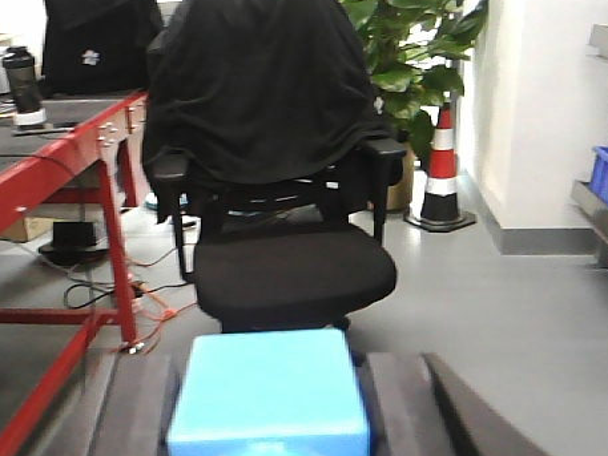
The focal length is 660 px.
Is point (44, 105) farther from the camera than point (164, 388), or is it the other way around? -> It would be point (44, 105).
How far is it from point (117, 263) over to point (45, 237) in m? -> 1.1m or so.
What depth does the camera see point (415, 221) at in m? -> Somewhere near 2.8m.
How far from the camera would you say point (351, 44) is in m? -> Roughly 1.8m.
